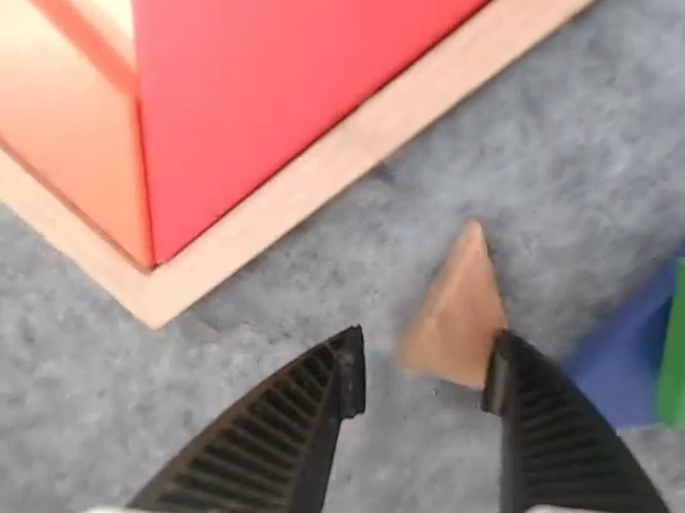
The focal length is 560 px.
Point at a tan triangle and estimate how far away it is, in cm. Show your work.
Location: (455, 312)
Endpoints: (436, 378), (488, 246)
Size in the image = √((488 − 436)² + (378 − 246)²) = 142 px
Physical size ≈ 3.2 cm
Depth = focal length × physical size / size in the image = 560 × 3.2 / 142 = 12.6 cm
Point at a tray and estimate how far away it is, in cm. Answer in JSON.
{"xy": [335, 158], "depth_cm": 10.4}
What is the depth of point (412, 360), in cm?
12.5
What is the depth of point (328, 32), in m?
0.094
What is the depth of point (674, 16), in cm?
10.0
